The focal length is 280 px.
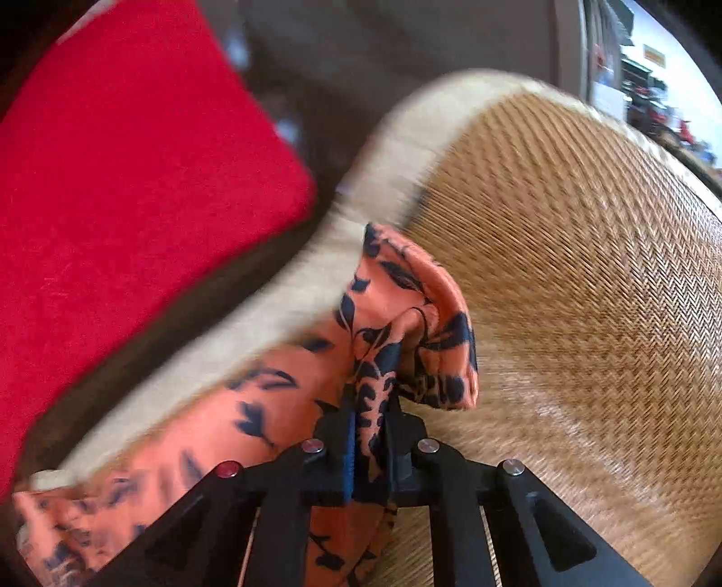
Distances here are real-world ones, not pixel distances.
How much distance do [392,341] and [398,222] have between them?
0.108 metres

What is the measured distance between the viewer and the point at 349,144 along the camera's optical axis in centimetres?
20.9

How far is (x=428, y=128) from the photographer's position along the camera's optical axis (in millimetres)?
181

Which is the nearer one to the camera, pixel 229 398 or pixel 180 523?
pixel 180 523

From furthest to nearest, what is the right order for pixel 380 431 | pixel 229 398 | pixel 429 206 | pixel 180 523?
1. pixel 429 206
2. pixel 229 398
3. pixel 380 431
4. pixel 180 523

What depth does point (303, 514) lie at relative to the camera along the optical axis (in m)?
0.054

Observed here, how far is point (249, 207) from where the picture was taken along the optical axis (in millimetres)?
190

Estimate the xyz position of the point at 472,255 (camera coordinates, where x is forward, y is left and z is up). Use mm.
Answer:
(153, -62, 37)

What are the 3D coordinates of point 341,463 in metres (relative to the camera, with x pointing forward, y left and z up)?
(0.072, 0.007, -0.041)

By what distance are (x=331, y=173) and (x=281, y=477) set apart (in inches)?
8.75

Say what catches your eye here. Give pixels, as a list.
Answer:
- woven straw mat [565, 270]

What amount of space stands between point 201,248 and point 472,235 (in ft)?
0.606

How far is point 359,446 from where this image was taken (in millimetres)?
92

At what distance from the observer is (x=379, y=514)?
0.086 meters

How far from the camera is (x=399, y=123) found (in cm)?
19.2

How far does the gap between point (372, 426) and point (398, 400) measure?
0.61 inches

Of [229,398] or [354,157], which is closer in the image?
[229,398]

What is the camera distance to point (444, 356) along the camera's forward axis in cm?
10.0
